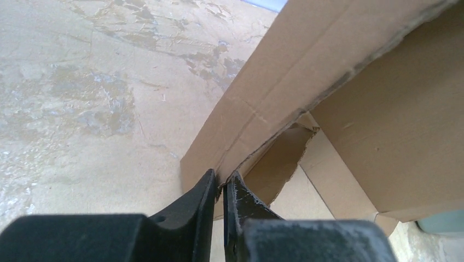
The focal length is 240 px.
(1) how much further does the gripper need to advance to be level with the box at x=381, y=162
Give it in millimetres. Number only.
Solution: 91
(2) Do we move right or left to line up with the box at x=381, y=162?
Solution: right
